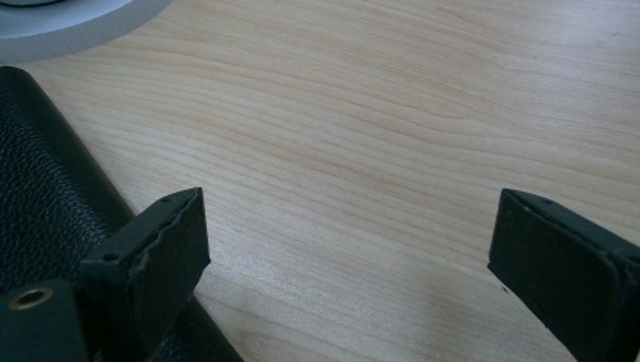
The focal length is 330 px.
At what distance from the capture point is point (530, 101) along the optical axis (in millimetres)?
168

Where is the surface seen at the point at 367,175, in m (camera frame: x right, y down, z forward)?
(0.021, -0.002, 0.145)

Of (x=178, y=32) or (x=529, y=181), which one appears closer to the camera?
(x=529, y=181)

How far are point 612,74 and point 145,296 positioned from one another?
0.238 m

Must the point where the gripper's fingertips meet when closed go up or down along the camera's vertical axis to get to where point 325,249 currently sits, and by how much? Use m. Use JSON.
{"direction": "down", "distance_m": 0.020}

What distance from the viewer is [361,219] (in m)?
0.134

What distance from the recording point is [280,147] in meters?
0.155

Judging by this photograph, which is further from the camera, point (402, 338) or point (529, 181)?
point (529, 181)

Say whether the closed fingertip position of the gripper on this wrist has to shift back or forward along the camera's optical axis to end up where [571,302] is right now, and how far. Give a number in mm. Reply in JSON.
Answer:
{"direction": "back", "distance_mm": 45}

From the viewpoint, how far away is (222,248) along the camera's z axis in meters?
0.128

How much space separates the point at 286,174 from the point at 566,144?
0.132 meters

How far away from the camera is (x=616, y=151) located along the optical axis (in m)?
0.150

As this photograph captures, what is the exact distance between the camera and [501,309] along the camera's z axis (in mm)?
115

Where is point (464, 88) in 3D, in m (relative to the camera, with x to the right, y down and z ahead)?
(0.077, -0.049, 0.174)

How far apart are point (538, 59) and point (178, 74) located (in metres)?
0.204

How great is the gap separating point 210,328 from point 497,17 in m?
0.237

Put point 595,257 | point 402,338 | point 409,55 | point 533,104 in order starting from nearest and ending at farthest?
point 595,257, point 402,338, point 533,104, point 409,55

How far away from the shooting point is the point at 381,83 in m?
0.177

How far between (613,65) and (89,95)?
28.8cm

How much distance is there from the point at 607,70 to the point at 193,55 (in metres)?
0.233

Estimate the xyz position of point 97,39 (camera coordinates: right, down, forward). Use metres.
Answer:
(-0.134, -0.085, 0.197)

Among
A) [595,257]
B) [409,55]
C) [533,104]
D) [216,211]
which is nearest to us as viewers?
[595,257]

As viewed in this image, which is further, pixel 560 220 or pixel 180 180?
pixel 180 180

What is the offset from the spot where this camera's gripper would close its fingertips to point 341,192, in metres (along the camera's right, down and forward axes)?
(0.001, -0.002, 0.028)

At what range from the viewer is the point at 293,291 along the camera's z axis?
119 millimetres

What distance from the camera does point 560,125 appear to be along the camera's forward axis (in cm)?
15.9

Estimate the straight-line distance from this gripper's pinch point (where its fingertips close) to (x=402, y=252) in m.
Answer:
0.034
